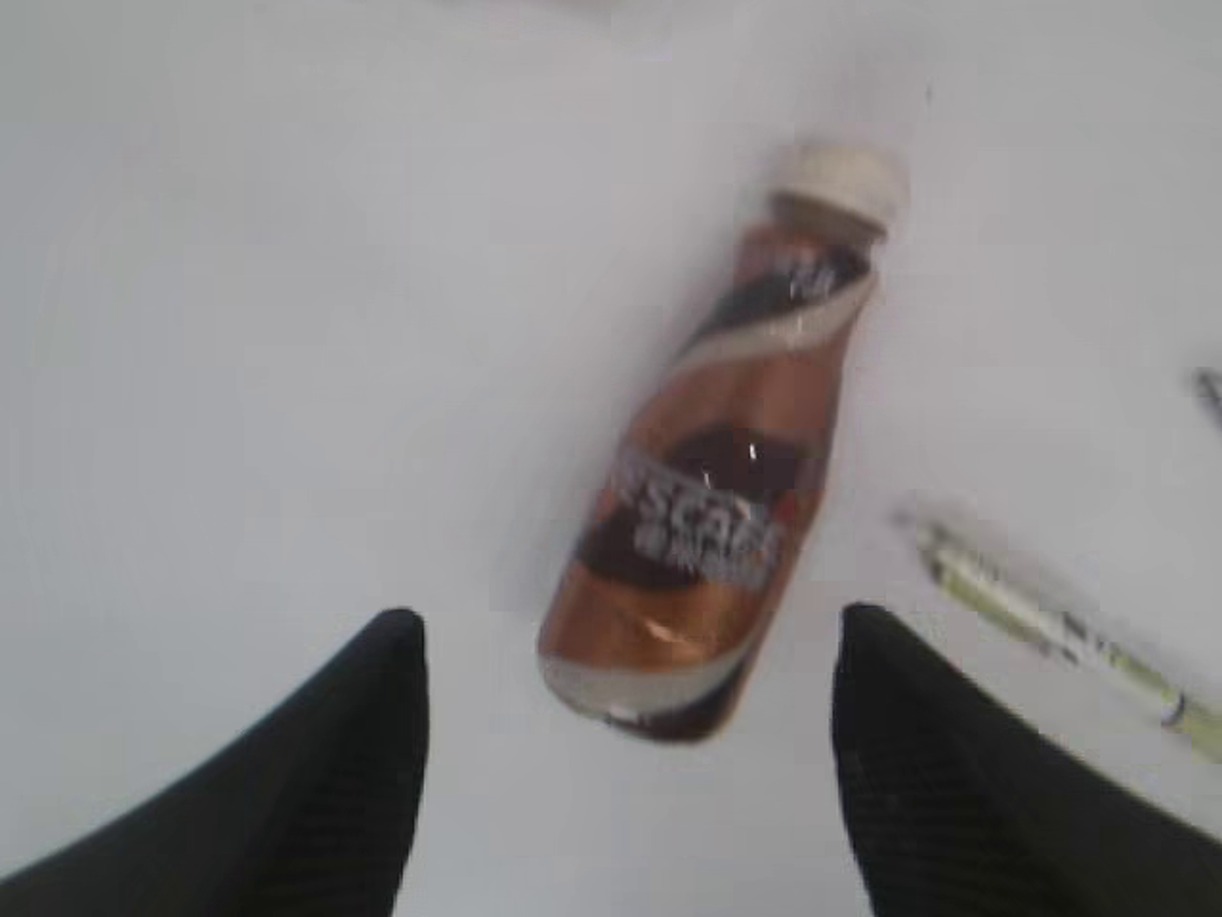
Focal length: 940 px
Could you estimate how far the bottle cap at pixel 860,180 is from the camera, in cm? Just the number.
23.6
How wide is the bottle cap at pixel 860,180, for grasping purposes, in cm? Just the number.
1.7
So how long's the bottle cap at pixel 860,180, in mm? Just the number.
33
